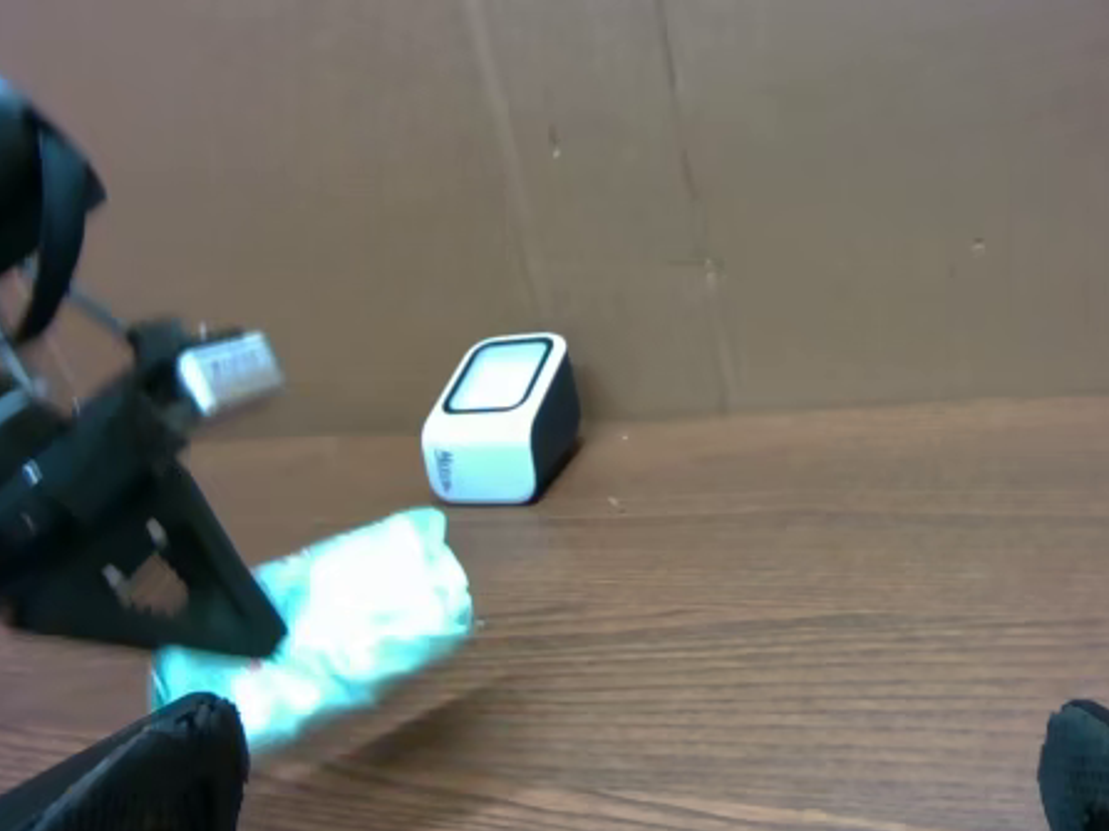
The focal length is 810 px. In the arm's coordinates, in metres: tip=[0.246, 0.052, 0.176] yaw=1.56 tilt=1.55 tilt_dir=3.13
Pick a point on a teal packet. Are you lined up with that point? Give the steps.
Teal packet: at (365, 594)
Going straight down, the gripper lands: below the image
Offset right in the image ≈ -0.127 m
Offset up in the image ≈ 0.172 m
Image right, in the arm's axes = (cos(yaw), sin(yaw)) = (cos(1.56), sin(1.56)) = (0.011, 1.000)
Image up, in the arm's axes = (-sin(yaw), cos(yaw)) = (-1.000, 0.011)
Move = offset right × image right + offset up × image up = -0.127 × (0.011, 1.000) + 0.172 × (-1.000, 0.011) = (-0.173, -0.125) m
Goal = tip + move = (0.246, 0.052) + (-0.173, -0.125) = (0.073, -0.073) m
Distance to move = √((-0.173)² + (-0.125)²) = 0.213 m
Lined up (within 0.02 m)? 0.213 ≥ 0.02, so no
